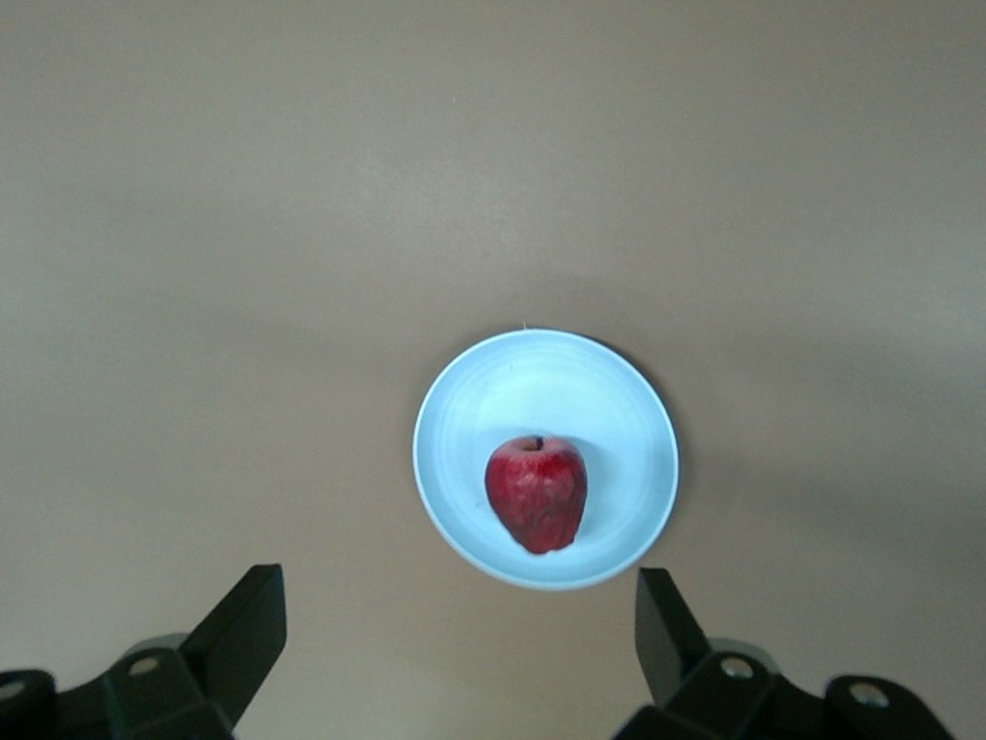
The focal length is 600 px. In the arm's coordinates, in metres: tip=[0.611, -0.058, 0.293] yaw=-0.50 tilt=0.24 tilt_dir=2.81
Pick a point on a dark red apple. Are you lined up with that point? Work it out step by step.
Dark red apple: at (535, 474)
Spot straight below the gripper: (577, 409)
Offset right in the image ≈ -0.023 m
Offset up in the image ≈ -0.037 m
Image right, in the arm's axes = (cos(yaw), sin(yaw)) = (cos(-0.50), sin(-0.50)) = (0.878, -0.479)
Image up, in the arm's axes = (-sin(yaw), cos(yaw)) = (0.479, 0.878)
Move = offset right × image right + offset up × image up = -0.023 × (0.878, -0.479) + (-0.037) × (0.479, 0.878) = (-0.038, -0.021) m
Target = tip + move = (0.611, -0.058) + (-0.038, -0.021) = (0.573, -0.079) m
Length of the move = √((-0.038)² + (-0.021)²) = 0.043 m
Lined up (within 0.02 m)? 0.043 ≥ 0.02, so no
